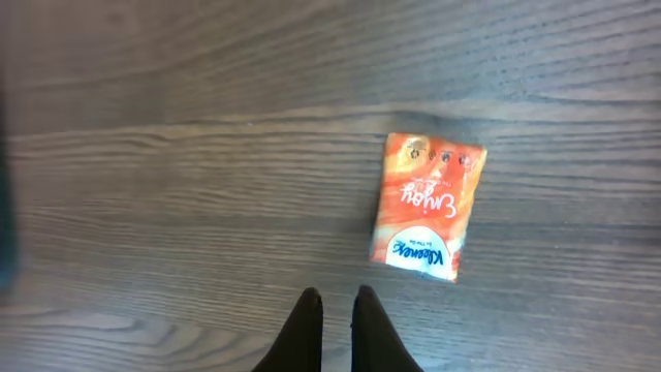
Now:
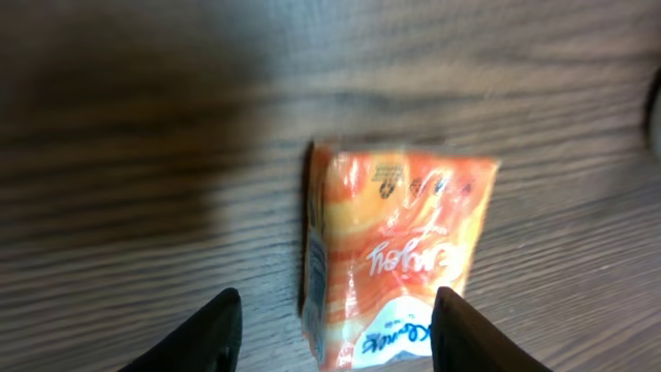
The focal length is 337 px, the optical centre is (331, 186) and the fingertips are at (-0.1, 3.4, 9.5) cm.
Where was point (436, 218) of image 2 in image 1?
[443, 176]
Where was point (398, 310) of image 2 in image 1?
[420, 235]
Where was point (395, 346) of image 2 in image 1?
[417, 261]
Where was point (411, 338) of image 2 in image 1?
[429, 261]
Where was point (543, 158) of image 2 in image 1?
[573, 174]
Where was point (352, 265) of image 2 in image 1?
[390, 190]
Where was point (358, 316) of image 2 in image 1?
[392, 224]
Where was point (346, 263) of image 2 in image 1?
[387, 188]
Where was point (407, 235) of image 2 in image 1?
[426, 182]
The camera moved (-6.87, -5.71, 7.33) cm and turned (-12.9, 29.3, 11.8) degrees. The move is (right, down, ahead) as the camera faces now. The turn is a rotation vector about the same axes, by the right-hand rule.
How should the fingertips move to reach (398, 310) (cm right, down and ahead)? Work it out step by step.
In image 1: (420, 235)
Lens distortion: small
Without the rotation = (420, 235) rotated by (12.9, -29.3, -11.8) degrees = (244, 157)
Disparity in x = 244 - 398 = -154 px
Pixels from centre = 244 - 331 = -87 px
Depth = (focal length * move right - pixels from centre * move ahead) / disparity = (337 * (-6.87) - (-87) * 7.33) / (-154) = (-2315.19 - (-637.71)) / (-154) = -1677.48 / (-154) = 10.9 cm
Right of the camera = (x - centre x) * depth / focal length = (398 - 331) * 10.9 / 337 = 2.2 cm
Down from the camera = (y - centre y) * depth / focal length = (310 - 186) * 10.9 / 337 = 4.0 cm
Offset = (right, down, depth) - fingertips = (2.2, 4.0, 10.9) - (-0.1, 3.4, 9.5) = (2.3, 0.6, 1.4) cm
Between the fingers? maybe
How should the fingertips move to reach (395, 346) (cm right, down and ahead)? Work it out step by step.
In image 1: (417, 261)
Lens distortion: small
Without the rotation = (417, 261) rotated by (12.9, -29.3, -11.8) degrees = (247, 182)
Disparity in y = 182 - 346 = -164 px
Pixels from centre = 182 - 186 = -4 px
Depth = (focal length * move down - pixels from centre * move ahead) / disparity = (337 * (-5.71) - (-4) * 7.33) / (-164) = (-1924.27 - (-29.32)) / (-164) = -1894.95 / (-164) = 11.6 cm
Right of the camera = (x - centre x) * depth / focal length = (395 - 331) * 11.6 / 337 = 2.2 cm
Down from the camera = (y - centre y) * depth / focal length = (346 - 186) * 11.6 / 337 = 5.5 cm
Offset = (right, down, depth) - fingertips = (2.2, 5.5, 11.6) - (-0.1, 3.4, 9.5) = (2.3, 2.1, 2.1) cm
Between the fingers? no
